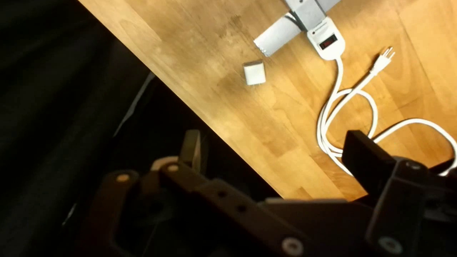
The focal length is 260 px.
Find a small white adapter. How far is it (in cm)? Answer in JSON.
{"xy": [254, 73], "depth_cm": 54.3}
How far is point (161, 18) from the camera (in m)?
0.523
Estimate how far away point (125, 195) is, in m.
0.096
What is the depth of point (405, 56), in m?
0.528
